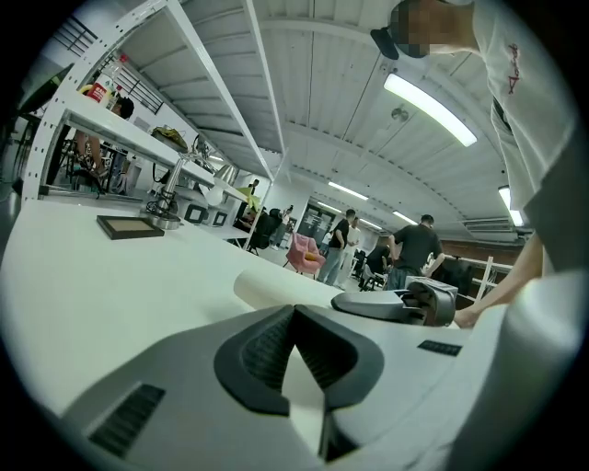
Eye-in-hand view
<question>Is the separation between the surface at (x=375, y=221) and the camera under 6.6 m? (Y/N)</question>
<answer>Y</answer>
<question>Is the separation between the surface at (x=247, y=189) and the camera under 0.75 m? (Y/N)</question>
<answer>N</answer>
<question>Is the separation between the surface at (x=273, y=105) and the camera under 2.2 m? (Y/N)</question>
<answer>Y</answer>
